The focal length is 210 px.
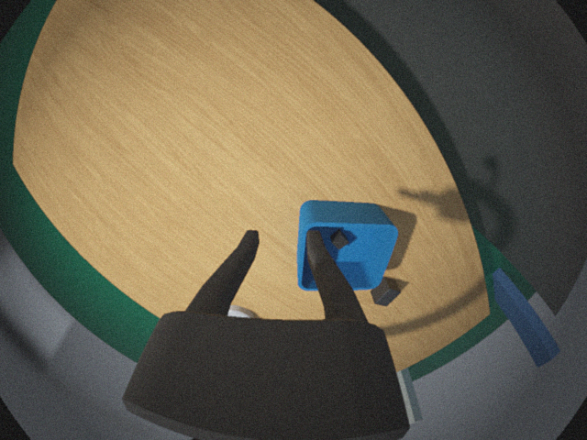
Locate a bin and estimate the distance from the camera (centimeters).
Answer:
(361,248), 40.3 centimeters

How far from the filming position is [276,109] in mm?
284

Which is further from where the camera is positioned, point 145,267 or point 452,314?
point 452,314

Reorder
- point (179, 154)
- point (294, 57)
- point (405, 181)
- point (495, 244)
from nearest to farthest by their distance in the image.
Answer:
1. point (294, 57)
2. point (179, 154)
3. point (405, 181)
4. point (495, 244)

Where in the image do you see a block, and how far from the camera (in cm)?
(385, 291), 41.6 cm

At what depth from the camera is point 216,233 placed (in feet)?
1.27

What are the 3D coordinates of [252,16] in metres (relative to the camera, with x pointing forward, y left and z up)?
(0.208, 0.060, 0.299)

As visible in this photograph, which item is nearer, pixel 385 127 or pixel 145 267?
pixel 385 127

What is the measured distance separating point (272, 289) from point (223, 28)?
1.664 feet

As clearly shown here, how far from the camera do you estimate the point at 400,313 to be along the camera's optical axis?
526 millimetres

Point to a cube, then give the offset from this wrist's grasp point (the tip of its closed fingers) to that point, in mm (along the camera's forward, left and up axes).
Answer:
(338, 239), offset (216, -86, -22)

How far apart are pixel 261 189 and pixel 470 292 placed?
2.403 ft

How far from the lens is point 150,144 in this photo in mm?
298

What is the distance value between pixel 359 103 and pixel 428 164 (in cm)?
16.8

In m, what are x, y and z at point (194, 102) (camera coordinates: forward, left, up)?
(0.271, 0.153, 0.183)

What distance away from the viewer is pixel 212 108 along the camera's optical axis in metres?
0.28

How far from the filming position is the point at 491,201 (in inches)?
24.16

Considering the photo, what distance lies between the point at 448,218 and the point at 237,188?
0.43 meters

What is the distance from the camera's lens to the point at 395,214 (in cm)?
36.9

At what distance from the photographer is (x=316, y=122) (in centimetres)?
29.4
